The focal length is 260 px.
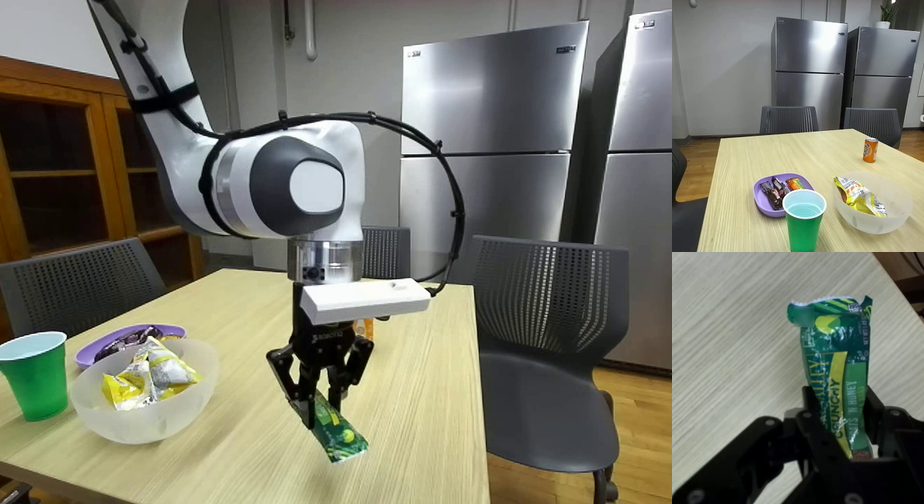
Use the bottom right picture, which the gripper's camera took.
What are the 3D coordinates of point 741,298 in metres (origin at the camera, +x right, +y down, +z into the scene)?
(-0.048, -0.067, 0.213)

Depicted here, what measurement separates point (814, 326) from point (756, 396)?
0.117 metres

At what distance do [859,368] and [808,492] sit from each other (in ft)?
0.270

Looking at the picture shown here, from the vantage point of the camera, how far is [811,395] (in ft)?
0.494

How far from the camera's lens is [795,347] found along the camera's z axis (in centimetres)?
23.1

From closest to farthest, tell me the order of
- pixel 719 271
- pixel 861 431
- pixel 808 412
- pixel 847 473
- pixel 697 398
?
pixel 847 473 → pixel 808 412 → pixel 861 431 → pixel 719 271 → pixel 697 398

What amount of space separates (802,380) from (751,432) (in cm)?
13.1

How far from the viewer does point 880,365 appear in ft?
0.814

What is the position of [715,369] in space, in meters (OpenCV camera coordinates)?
(-0.074, -0.008, 0.225)

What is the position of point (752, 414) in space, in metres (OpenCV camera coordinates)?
(-0.043, 0.035, 0.241)

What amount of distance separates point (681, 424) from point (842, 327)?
0.577 ft

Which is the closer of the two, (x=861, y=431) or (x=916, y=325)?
(x=861, y=431)

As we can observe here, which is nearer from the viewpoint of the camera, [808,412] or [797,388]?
[808,412]

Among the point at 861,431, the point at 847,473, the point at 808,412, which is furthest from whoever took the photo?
the point at 861,431

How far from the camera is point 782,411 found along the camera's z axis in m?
0.245

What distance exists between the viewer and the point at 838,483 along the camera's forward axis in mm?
76

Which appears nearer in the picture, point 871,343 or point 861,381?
point 861,381

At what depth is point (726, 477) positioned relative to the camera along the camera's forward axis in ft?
0.284

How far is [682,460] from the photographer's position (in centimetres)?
24.2

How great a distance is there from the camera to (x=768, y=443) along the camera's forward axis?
0.115 meters

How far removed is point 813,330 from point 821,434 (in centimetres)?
6.2

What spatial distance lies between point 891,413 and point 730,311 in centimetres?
15.4

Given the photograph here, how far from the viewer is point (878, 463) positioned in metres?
0.094
